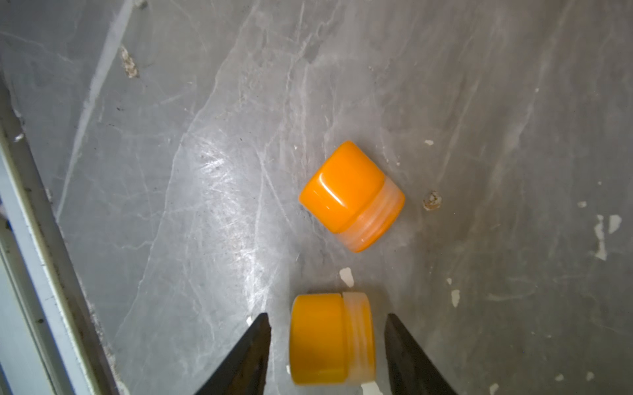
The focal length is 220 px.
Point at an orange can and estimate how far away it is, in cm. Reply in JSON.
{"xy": [354, 199], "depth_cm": 9.0}
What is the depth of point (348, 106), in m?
0.112
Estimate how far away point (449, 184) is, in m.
0.117
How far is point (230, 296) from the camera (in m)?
0.115
